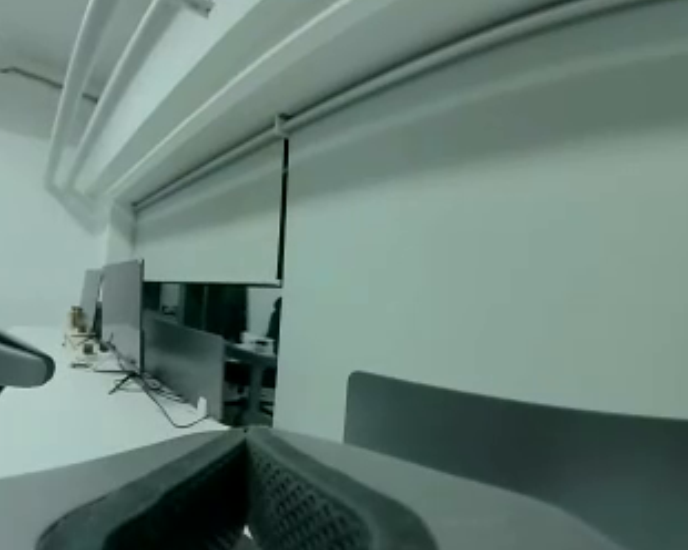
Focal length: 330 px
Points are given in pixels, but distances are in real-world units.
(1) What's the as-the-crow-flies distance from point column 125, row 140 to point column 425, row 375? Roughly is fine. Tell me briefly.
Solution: ~2015 millimetres
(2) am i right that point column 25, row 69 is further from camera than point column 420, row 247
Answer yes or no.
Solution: yes
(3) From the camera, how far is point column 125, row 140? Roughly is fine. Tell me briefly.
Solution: Roughly 1646 millimetres from the viewpoint.
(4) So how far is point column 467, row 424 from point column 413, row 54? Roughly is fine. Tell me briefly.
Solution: It comes to 904 millimetres.
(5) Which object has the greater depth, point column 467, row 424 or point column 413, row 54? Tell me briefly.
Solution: Point column 413, row 54 is further away.
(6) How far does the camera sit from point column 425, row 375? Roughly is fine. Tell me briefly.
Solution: 814 millimetres, roughly.
